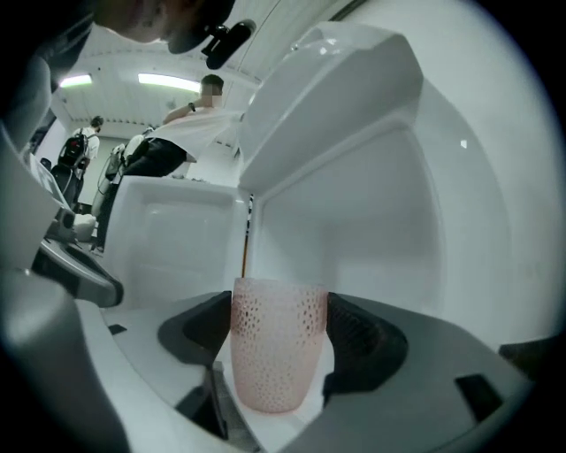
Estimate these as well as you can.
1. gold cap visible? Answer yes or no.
No.
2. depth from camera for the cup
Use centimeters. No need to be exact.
About 7 cm.
